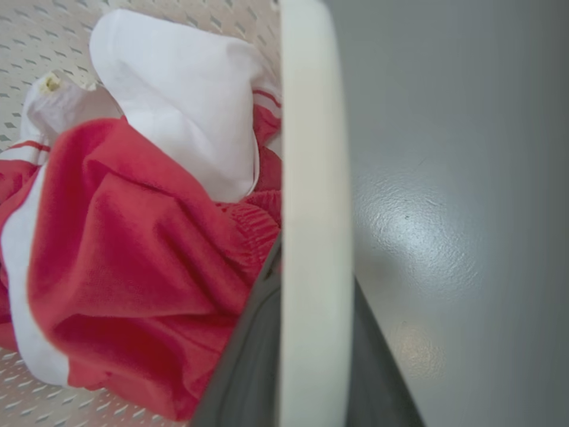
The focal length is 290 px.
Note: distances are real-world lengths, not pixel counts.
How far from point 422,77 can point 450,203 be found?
0.271 ft

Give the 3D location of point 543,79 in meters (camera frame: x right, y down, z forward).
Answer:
(0.157, -0.081, 0.163)

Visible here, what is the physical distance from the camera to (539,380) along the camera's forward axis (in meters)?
0.157

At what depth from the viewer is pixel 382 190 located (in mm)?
182

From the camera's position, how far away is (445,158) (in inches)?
6.93

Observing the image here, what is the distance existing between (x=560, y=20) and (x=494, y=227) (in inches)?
5.26

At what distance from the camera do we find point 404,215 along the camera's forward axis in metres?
0.179

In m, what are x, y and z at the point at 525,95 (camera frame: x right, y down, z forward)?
(0.146, -0.072, 0.165)

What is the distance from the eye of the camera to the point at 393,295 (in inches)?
7.05

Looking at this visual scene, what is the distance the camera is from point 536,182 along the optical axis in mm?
163

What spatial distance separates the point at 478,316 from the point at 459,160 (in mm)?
96

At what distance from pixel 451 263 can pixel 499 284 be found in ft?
0.097

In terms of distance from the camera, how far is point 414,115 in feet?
0.592

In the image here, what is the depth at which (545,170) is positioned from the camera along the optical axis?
0.161m

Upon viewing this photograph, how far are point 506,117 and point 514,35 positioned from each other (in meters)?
0.052

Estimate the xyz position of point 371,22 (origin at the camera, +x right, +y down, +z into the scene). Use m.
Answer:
(0.059, -0.128, 0.189)

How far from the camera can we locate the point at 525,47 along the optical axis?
0.166 metres

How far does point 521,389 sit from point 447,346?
0.047 m
